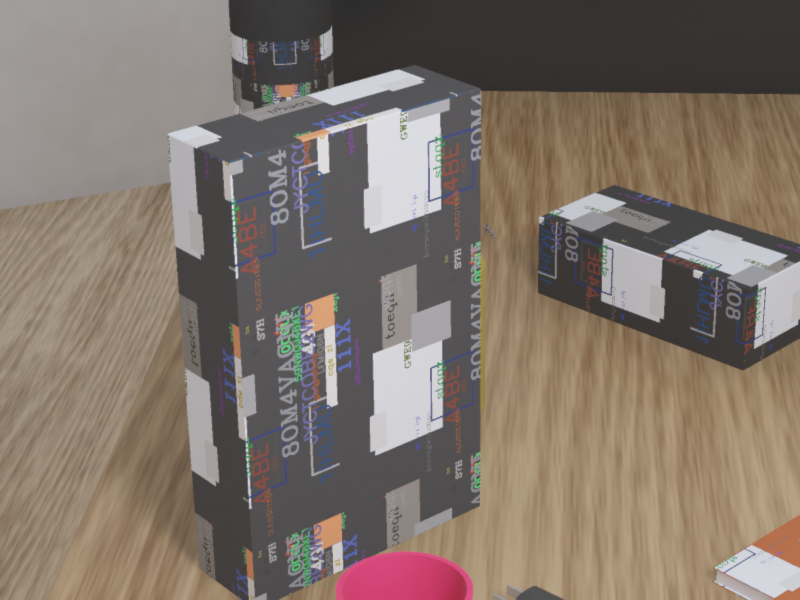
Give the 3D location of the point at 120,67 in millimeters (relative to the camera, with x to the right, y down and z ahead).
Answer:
(-564, -469, 3838)

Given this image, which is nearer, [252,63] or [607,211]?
[607,211]

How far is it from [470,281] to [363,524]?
161 millimetres

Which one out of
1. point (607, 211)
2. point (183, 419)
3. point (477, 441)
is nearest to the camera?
point (477, 441)

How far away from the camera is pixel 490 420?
4.335 feet

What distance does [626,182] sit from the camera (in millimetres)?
1720

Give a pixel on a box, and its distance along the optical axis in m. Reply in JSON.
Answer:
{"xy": [673, 274], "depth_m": 1.400}

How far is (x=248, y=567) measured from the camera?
110.7 cm

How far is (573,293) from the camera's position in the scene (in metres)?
1.480

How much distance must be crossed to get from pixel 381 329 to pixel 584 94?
2.906 feet

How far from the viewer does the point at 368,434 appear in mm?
1130

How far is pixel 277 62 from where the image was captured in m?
1.611

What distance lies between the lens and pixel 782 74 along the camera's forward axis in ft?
6.309

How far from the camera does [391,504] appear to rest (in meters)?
1.163

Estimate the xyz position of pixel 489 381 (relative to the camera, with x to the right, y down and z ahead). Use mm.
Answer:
(65, 59, 1374)

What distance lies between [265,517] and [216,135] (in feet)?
0.738

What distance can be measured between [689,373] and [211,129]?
1.587ft
